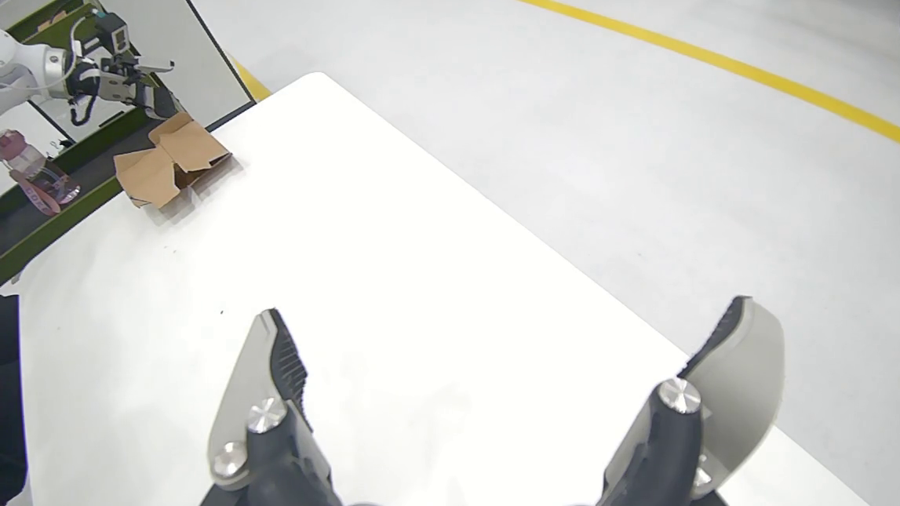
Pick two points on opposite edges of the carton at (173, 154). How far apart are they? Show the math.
Physical size ≈ 14.5 cm
Endpoints: (124, 192), (206, 131)
Size in the image = sqrt((206 - 124)^2 + (192 - 131)^2) = 102 px
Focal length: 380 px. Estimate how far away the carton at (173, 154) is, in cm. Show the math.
Depth = focal length * physical size / size in the image = 380 * 14.5 / 102 = 54.0 cm
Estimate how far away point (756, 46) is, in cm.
157.8
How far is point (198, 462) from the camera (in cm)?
33.8
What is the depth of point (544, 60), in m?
1.654
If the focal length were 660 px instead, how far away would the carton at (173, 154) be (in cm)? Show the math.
Depth = focal length * physical size / size in the image = 660 * 14.5 / 102 = 93.8 cm
